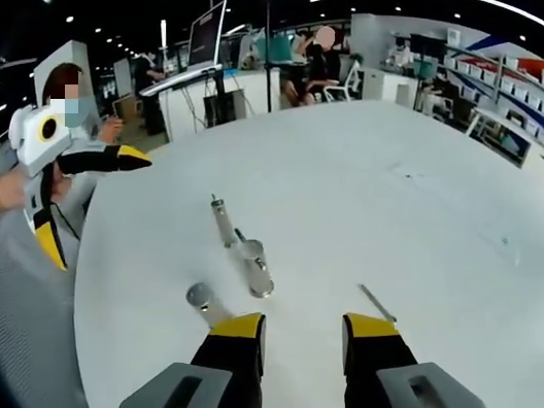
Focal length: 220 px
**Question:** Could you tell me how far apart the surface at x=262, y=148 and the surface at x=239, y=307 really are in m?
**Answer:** 0.340

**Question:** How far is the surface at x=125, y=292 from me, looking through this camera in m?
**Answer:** 0.206

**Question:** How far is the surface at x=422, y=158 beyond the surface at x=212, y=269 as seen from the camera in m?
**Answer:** 0.178

